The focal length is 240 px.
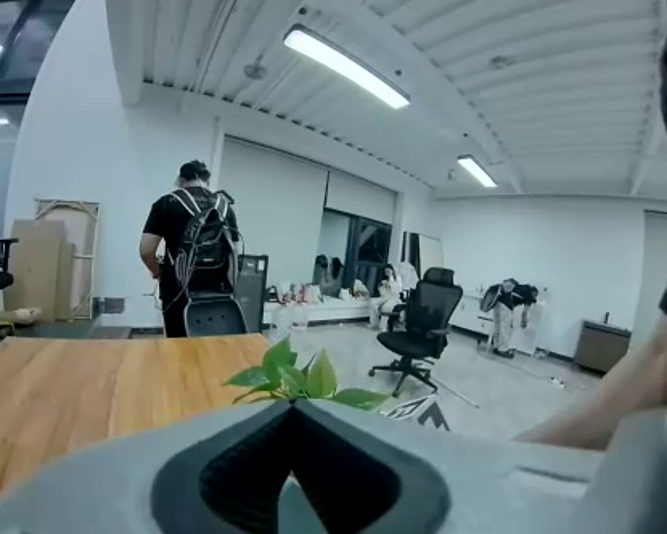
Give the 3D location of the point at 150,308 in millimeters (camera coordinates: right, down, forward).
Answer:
(-2095, 452, 2279)

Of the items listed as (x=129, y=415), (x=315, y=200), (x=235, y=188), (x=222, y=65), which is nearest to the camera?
(x=129, y=415)

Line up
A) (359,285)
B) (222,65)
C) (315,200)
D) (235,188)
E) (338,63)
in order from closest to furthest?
(338,63) < (222,65) < (235,188) < (315,200) < (359,285)

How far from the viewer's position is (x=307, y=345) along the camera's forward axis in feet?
9.488

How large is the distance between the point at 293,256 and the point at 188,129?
2258mm

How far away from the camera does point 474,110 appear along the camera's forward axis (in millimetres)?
2315

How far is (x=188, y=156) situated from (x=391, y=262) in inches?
158.07

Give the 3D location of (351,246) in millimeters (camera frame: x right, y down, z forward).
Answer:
(327, -372, 4488)

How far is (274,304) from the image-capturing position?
3185mm

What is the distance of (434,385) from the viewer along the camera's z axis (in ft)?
7.008

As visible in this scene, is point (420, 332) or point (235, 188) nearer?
point (420, 332)

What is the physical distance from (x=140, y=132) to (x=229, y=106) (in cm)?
111.5

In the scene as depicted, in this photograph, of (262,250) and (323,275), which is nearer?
(262,250)

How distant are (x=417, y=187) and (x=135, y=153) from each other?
16.285 ft

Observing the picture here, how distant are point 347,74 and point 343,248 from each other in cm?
299.9

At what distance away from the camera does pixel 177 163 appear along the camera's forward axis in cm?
234.4

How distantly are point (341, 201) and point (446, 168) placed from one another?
6.435 ft

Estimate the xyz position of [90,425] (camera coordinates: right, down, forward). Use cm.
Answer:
(-45.2, 30.0, 26.4)

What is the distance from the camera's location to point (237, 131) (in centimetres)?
272.0

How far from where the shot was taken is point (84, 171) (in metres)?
1.678

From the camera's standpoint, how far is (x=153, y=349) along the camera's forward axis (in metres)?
0.640

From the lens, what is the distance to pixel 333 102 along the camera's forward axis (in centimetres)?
260.2

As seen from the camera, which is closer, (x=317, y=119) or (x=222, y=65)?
(x=222, y=65)
